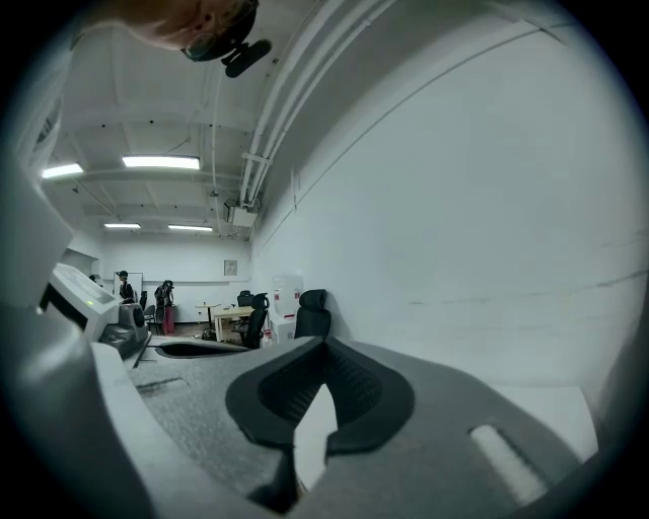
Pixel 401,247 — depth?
~70 cm
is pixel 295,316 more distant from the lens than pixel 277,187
no
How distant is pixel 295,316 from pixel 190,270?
~506 cm
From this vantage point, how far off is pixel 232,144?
~223 cm
